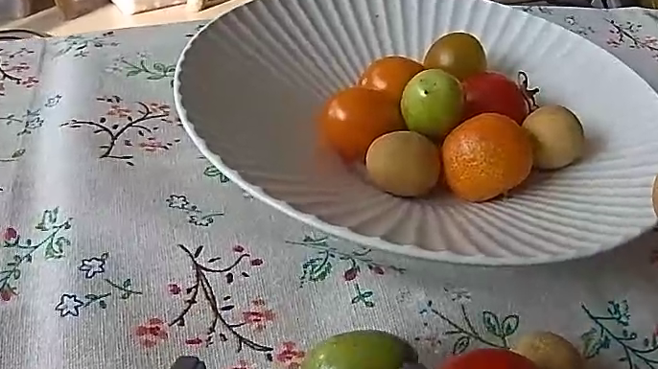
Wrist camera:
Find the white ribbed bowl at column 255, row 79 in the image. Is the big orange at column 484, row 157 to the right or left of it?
right
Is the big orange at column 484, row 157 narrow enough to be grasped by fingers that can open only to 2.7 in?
yes
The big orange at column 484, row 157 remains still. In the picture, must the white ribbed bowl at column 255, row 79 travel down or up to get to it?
down
